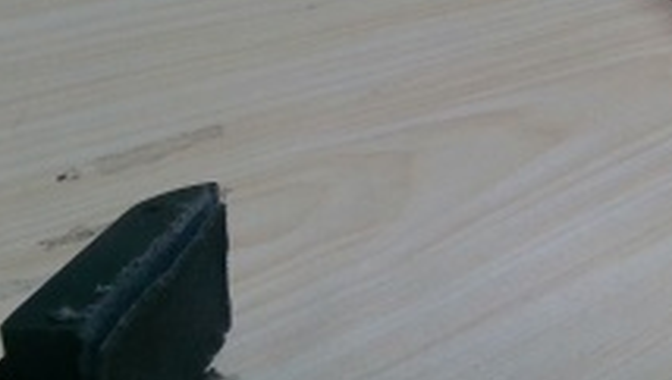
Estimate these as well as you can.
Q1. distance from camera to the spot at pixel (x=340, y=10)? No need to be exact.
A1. Close to 28 centimeters.

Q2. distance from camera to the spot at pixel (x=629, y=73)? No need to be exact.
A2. Close to 25 centimeters.

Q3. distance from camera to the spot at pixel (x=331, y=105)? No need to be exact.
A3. Close to 24 centimeters.

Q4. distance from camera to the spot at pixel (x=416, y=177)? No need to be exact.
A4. Close to 22 centimeters.

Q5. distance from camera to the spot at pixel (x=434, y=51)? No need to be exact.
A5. Close to 26 centimeters.

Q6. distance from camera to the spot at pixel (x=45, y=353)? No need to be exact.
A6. Close to 7 centimeters.

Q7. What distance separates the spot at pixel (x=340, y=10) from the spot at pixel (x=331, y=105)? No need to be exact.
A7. Around 6 centimeters, point to point.

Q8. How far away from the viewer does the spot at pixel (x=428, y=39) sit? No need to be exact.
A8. Around 27 centimeters.

